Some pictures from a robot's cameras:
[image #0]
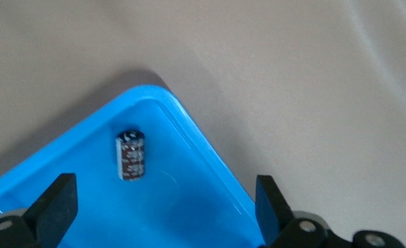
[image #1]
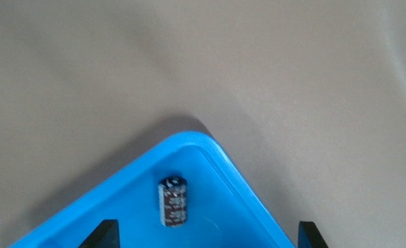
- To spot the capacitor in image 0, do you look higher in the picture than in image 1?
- yes
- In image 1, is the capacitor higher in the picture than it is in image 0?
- no
